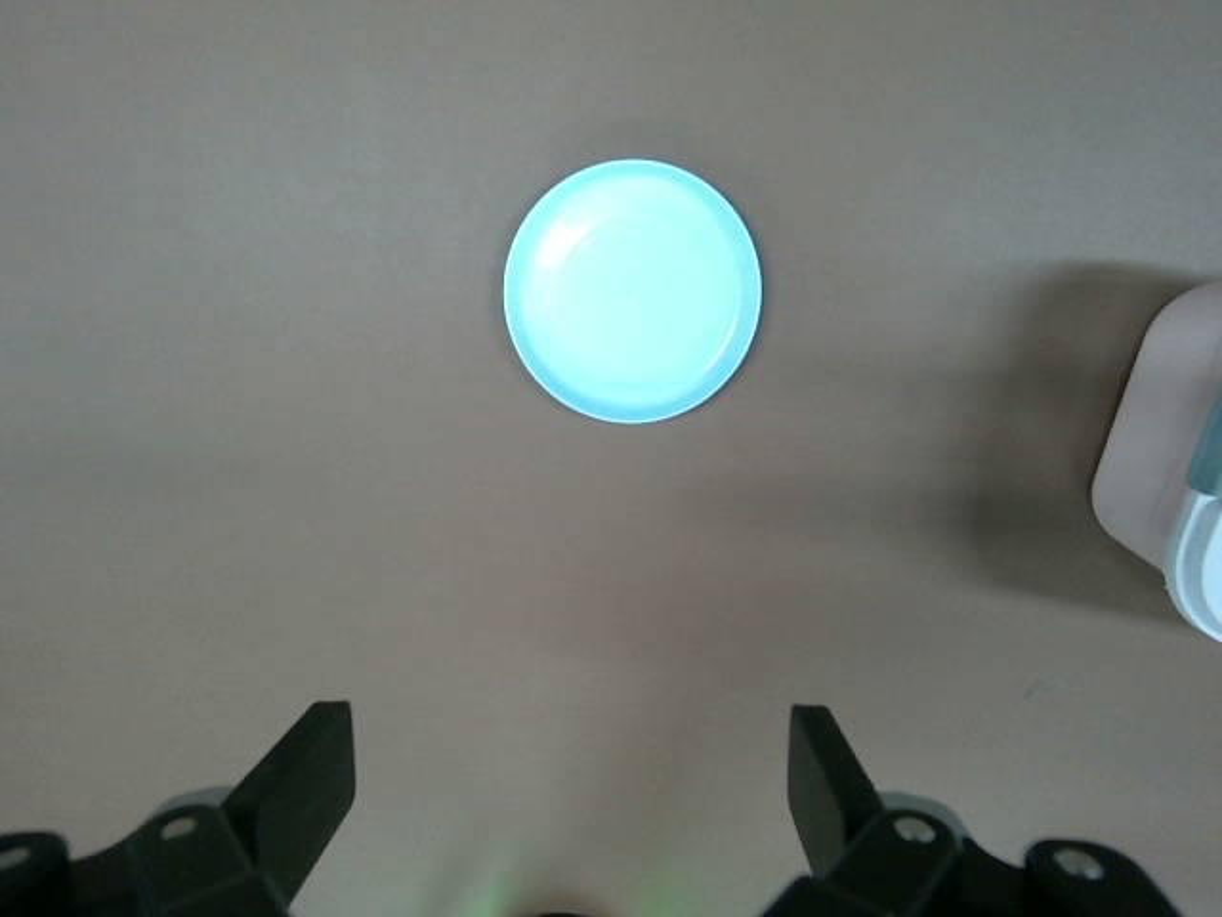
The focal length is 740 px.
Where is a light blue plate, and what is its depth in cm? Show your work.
Pixel: (634, 287)
Endpoints: (632, 161), (632, 423)
Size in the image = 423 - 161 = 262 px
Physical size ≈ 18.4 cm
Depth = focal length · physical size / size in the image = 740 · 18.4 / 262 = 52.0 cm
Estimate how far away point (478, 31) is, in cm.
51.0
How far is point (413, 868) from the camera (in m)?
0.690
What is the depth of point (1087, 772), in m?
0.623
